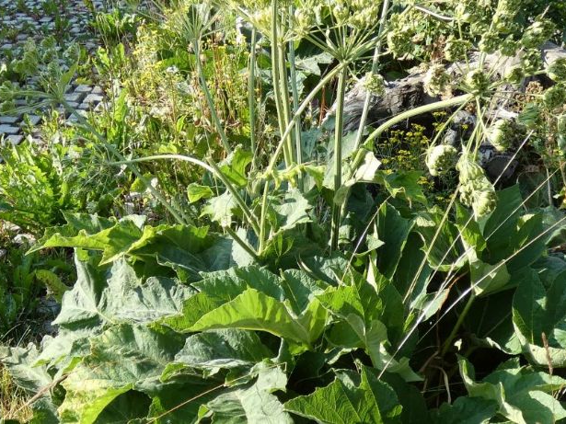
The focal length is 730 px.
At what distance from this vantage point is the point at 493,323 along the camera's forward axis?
2223 mm

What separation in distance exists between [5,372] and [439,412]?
1.62 m

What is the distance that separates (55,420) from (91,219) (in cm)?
65

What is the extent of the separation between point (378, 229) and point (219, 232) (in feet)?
3.03

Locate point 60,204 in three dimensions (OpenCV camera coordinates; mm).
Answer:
(-1051, -35, 3480)

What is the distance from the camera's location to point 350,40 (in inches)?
73.9

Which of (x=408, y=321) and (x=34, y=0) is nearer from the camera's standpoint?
(x=408, y=321)

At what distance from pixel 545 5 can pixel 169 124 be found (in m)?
2.35

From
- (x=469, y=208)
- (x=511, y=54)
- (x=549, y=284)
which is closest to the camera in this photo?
(x=511, y=54)

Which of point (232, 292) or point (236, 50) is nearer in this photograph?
point (232, 292)

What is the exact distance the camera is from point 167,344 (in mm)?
2090

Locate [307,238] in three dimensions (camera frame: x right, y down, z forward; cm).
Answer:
(8, 9, 239)

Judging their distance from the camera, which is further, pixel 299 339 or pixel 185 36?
pixel 185 36

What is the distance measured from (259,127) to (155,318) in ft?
4.97

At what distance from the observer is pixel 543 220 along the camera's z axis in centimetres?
245

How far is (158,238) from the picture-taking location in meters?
2.32

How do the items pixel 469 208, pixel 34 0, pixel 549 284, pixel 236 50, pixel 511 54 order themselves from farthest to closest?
pixel 34 0
pixel 236 50
pixel 469 208
pixel 549 284
pixel 511 54

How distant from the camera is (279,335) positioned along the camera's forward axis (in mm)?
1915

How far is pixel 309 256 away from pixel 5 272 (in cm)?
164

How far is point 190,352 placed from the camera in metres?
1.96

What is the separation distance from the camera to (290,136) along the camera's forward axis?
2462 millimetres

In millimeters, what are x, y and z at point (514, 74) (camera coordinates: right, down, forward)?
(544, -323, 1690)

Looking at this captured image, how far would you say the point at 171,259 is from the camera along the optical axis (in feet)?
7.51
